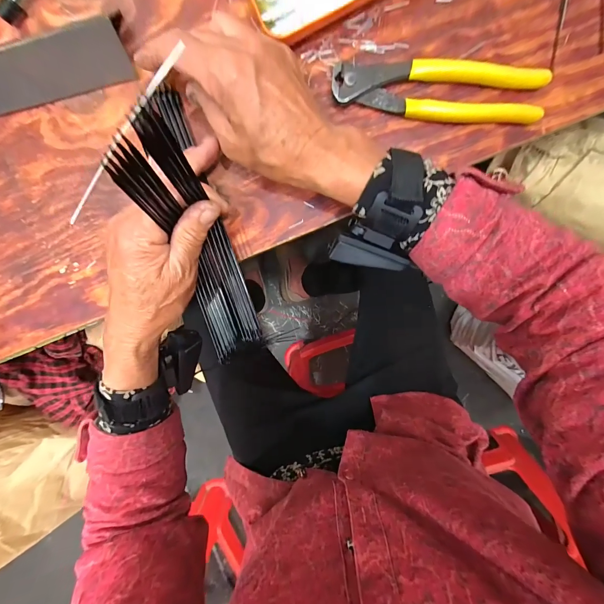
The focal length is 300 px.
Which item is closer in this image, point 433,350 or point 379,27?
point 379,27

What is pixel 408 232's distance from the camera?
0.215m

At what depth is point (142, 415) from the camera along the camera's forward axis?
0.835 feet

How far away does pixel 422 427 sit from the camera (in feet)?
1.358

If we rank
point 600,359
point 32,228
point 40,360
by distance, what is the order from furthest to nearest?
point 40,360 > point 32,228 > point 600,359

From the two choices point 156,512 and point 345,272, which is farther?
point 345,272

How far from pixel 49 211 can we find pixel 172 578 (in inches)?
13.14

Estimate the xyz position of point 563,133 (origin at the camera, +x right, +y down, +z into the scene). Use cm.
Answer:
(36.1, -23.3, 41.0)

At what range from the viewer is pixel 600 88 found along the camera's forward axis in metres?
0.239

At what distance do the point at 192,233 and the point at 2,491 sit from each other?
800 millimetres

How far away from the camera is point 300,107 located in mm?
202

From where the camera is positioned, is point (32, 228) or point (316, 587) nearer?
point (316, 587)

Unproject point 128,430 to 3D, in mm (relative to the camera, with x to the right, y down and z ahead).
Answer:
(-149, 110, 255)

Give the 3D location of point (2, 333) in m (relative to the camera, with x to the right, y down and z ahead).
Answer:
(-0.291, 0.030, 0.290)

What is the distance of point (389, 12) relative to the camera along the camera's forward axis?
23.9 centimetres

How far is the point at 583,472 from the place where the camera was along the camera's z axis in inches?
6.58

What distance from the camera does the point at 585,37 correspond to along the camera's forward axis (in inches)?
9.34

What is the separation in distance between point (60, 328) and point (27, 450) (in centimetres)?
50.6

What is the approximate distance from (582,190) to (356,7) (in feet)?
1.379

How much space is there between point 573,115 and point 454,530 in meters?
0.335

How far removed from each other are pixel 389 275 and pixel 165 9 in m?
0.406

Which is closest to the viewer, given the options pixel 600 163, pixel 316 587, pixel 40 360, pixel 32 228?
pixel 316 587

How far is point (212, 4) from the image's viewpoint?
0.246 m
